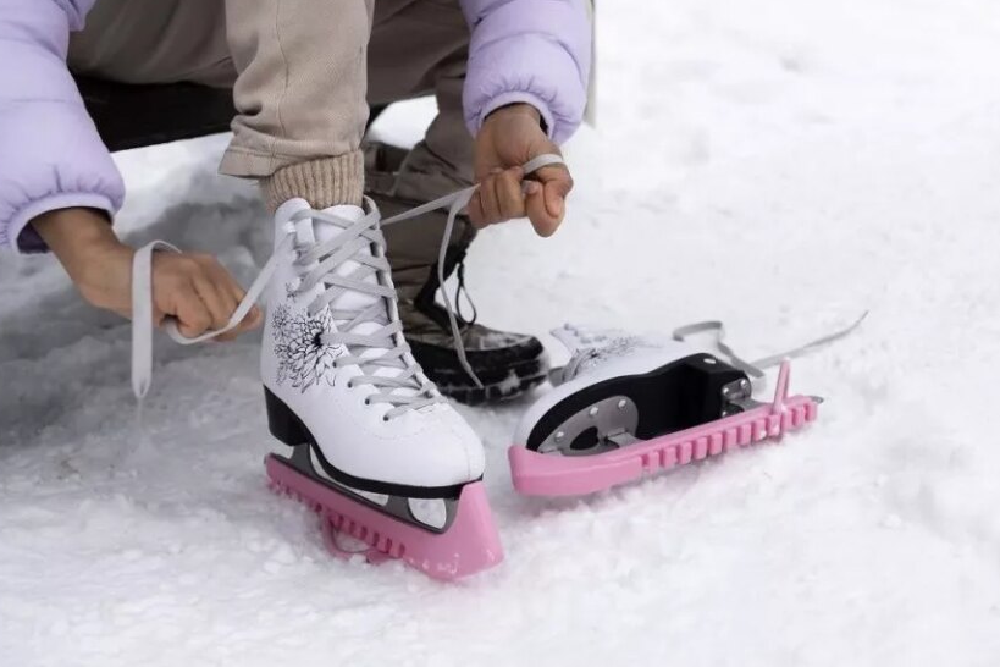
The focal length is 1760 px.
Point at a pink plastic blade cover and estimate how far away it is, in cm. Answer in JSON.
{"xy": [658, 448], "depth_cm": 138.7}
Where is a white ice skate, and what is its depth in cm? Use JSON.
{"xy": [352, 390], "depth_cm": 132.0}
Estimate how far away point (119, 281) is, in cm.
124.3
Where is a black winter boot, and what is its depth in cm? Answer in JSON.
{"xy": [432, 323], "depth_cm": 171.6}
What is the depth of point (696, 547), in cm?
131.5
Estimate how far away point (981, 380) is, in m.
1.566
